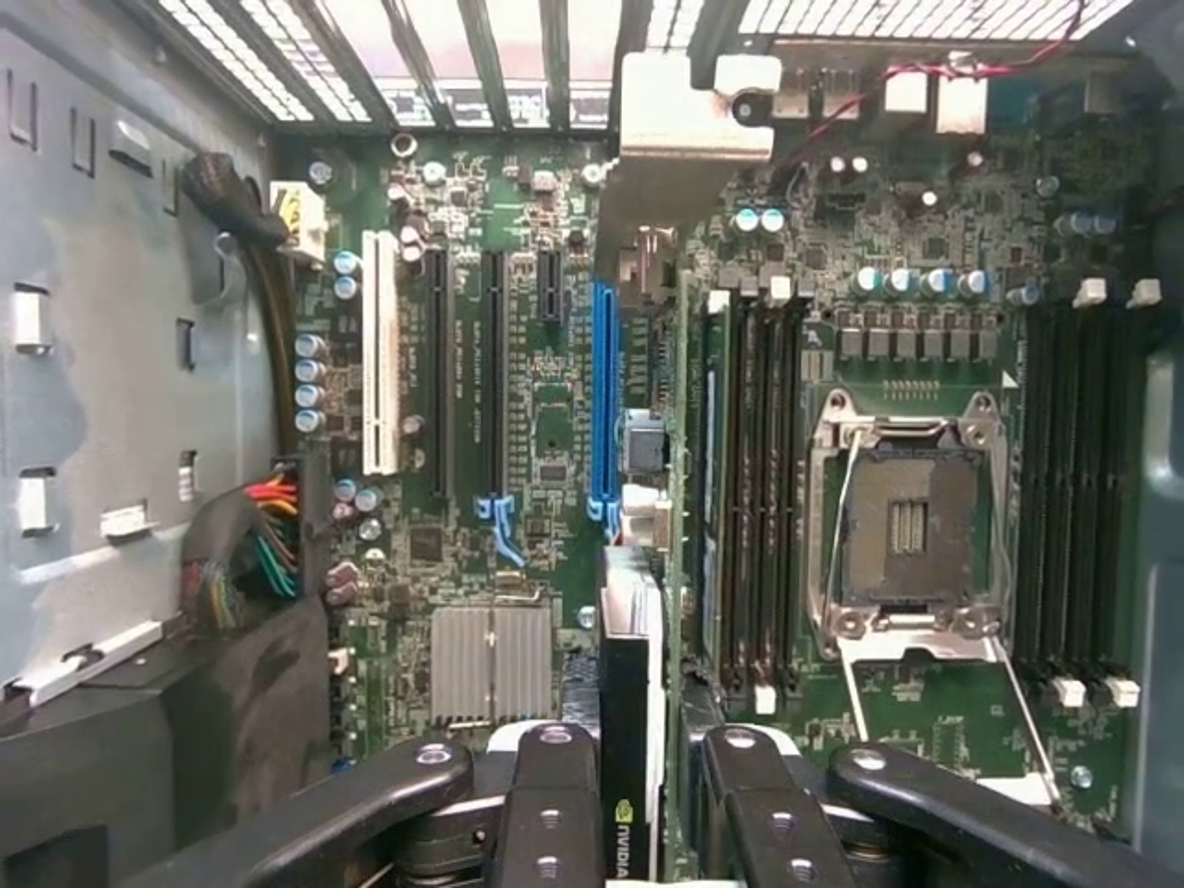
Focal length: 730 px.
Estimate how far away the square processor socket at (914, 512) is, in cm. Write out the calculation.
Actual size ≈ 5.9 cm
Endpoints: (911, 606), (917, 450)
Size in the image = √((917 − 911)² + (606 − 450)²) = 156 px
Distance from the camera = focal length × actual size / size in the image = 730 × 5.9 / 156 = 27.6 cm
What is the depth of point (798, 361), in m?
0.266
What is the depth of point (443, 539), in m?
0.273
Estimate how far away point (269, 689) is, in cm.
20.6
